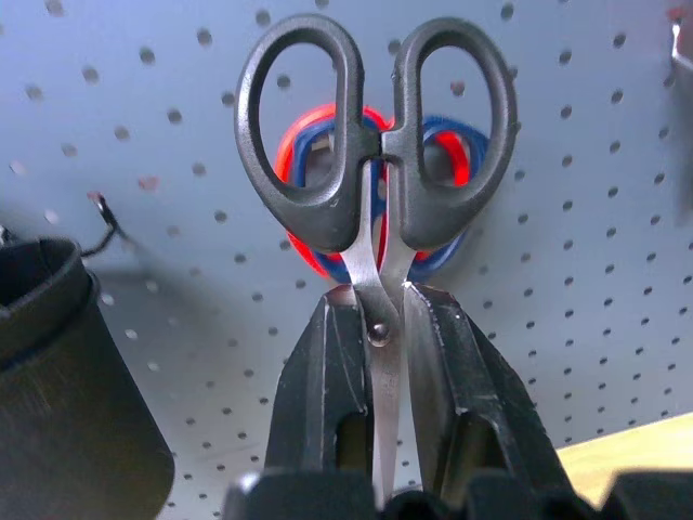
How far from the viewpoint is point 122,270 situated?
213mm

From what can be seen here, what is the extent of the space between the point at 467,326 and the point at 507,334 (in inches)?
7.78

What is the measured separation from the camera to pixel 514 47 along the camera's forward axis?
0.18m

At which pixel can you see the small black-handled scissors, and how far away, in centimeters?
(422, 222), 9.3 centimeters

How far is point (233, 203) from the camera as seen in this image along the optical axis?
20.2 cm

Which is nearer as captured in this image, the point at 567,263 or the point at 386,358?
the point at 386,358

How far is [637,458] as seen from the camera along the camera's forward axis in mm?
303

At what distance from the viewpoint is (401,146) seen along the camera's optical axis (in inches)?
3.65

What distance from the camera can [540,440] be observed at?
0.06 metres

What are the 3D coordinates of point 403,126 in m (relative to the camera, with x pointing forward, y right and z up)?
(0.093, 0.013, 0.030)

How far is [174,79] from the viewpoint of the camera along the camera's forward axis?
0.18 meters

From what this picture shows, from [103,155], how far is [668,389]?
381 millimetres

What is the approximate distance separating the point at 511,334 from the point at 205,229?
18.7 centimetres

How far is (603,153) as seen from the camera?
0.688 ft

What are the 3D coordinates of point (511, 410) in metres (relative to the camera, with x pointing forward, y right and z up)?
(0.065, 0.025, -0.022)

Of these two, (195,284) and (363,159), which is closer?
(363,159)

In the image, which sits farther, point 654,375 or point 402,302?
point 654,375

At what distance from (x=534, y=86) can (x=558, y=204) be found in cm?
6.2
